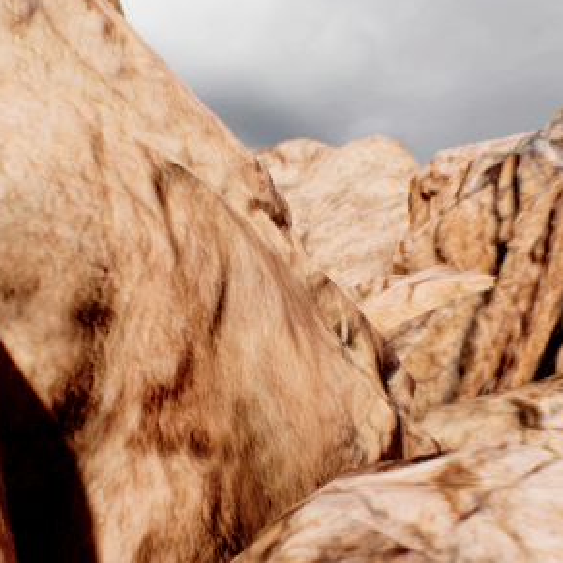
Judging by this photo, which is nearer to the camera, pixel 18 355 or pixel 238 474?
pixel 18 355

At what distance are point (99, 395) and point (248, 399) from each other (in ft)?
6.60

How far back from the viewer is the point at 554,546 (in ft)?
15.5

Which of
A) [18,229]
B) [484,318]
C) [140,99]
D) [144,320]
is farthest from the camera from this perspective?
[484,318]

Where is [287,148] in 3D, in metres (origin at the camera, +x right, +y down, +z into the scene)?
(0.34, -14.55, 69.61)

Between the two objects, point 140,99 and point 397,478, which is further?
point 140,99

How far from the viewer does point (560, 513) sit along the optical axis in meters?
5.01

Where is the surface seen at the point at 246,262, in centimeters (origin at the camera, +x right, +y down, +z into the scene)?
(-42, -20, 694)

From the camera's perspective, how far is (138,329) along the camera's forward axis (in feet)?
17.6

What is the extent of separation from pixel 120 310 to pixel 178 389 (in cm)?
88

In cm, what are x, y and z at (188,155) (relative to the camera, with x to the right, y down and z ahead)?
(-132, -173, 864)

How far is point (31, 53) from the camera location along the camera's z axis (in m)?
7.00

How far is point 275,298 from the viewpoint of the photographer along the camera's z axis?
7110 mm

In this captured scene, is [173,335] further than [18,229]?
Yes

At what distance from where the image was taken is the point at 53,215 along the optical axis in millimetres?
5318

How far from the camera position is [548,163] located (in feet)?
93.9

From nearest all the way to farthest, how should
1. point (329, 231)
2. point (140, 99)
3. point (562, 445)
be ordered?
point (140, 99)
point (562, 445)
point (329, 231)

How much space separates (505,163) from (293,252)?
79.7ft

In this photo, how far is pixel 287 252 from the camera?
9365 millimetres

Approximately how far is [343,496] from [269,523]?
0.96m

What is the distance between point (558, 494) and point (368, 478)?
1.81m

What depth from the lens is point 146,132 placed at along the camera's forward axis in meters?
7.95

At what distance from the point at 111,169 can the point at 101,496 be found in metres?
3.10
